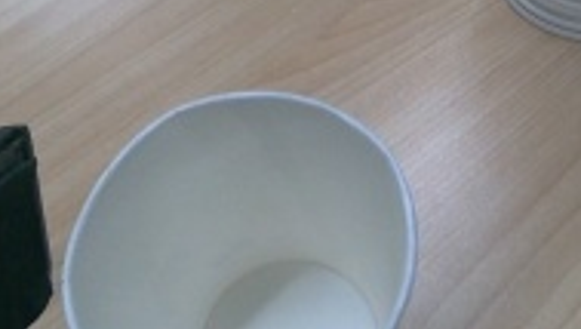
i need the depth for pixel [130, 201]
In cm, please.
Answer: about 15.6 cm
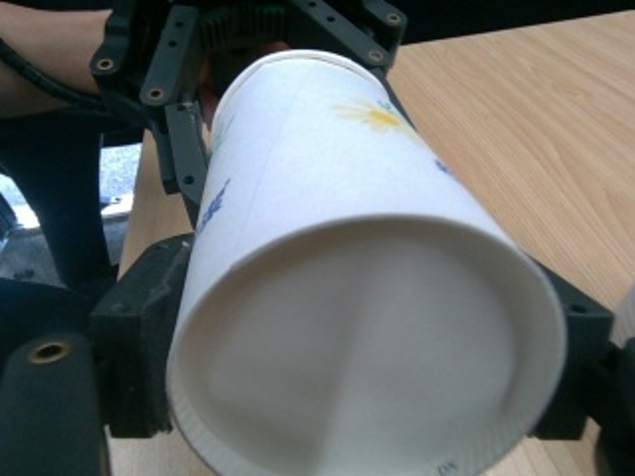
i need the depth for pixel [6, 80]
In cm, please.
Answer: about 29.5 cm
